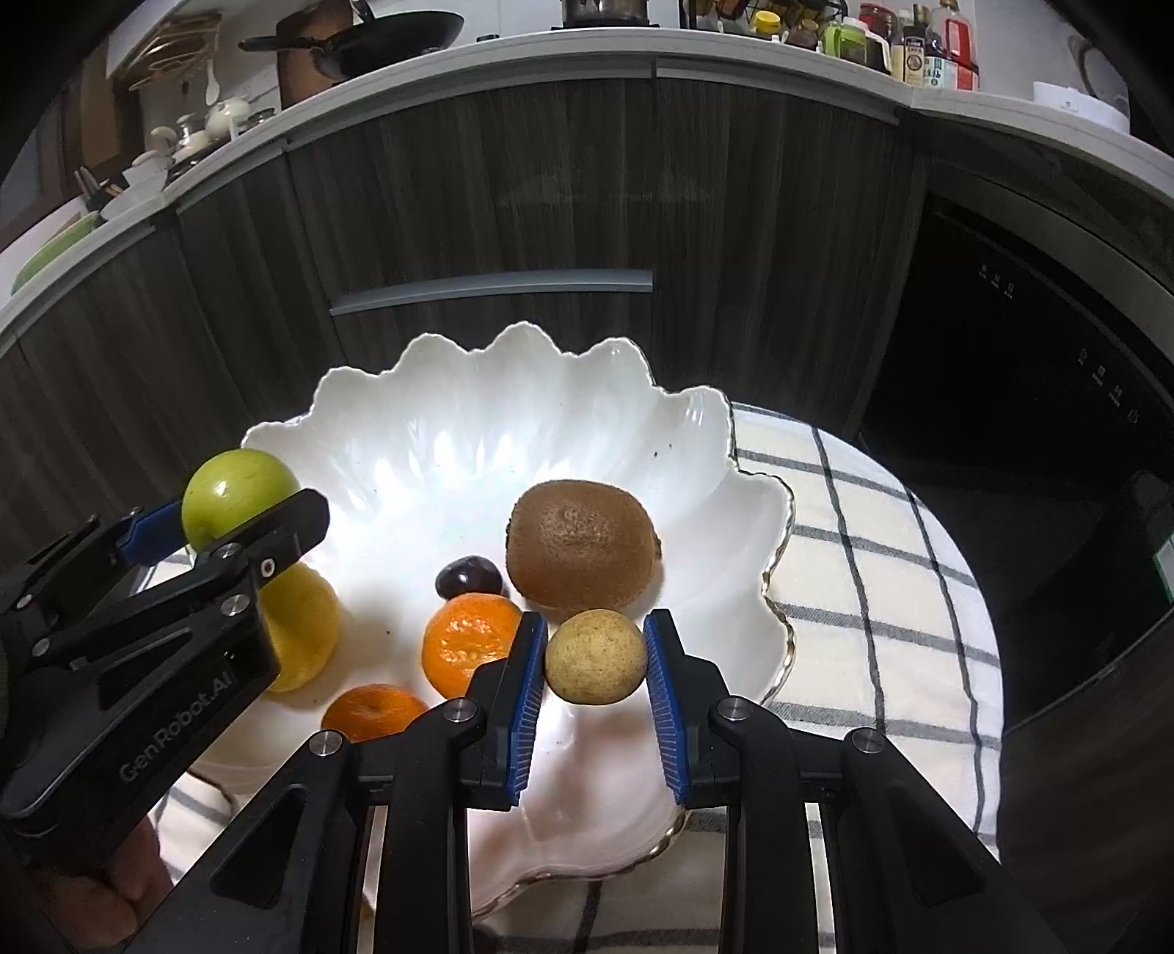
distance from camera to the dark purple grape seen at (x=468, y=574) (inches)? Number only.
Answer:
7.5
